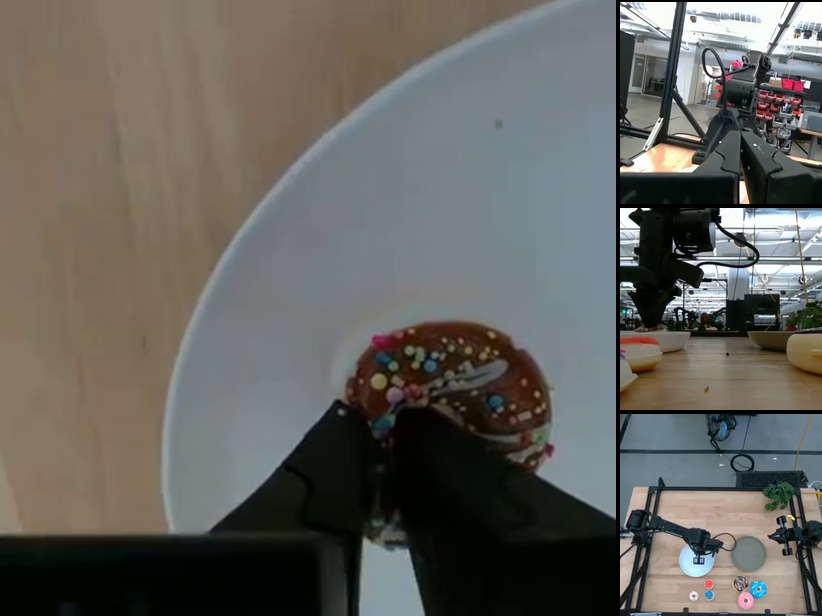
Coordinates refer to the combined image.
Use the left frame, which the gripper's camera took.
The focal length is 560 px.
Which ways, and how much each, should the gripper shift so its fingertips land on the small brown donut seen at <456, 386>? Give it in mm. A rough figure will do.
14 to the right, 9 up, 7 back
